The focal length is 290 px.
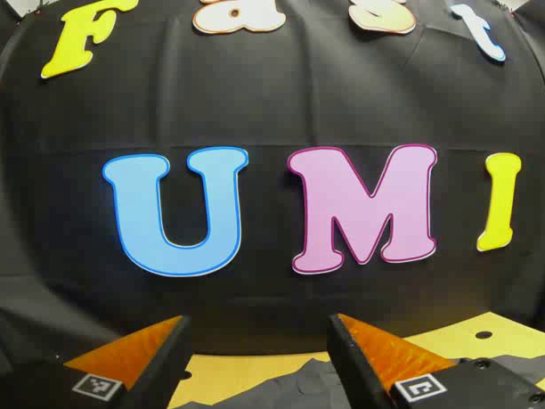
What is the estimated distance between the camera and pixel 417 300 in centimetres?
65.4

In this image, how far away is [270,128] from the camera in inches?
23.74

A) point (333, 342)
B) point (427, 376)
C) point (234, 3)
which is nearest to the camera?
point (427, 376)

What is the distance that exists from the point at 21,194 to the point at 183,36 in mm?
656

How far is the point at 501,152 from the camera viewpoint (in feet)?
2.048

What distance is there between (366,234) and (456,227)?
0.877 feet

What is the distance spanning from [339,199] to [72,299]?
0.769m

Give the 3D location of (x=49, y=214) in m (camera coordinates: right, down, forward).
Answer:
(-0.576, 0.037, 0.574)

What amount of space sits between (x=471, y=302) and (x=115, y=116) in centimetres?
114.9

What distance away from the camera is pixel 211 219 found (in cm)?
60.8

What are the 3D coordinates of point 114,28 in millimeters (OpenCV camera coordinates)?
(-440, -559, 560)

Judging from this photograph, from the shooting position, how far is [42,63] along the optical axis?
54.2 cm

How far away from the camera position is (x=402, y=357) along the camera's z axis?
0.091 meters

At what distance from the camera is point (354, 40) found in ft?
1.976

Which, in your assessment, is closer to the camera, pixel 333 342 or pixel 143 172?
pixel 333 342

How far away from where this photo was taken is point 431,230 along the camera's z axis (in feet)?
2.055

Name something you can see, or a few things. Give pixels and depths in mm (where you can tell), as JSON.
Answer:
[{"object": "black cloth wall", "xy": [263, 104], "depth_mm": 600}, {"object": "yellow table", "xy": [493, 338]}]

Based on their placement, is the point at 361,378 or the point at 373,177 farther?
the point at 373,177
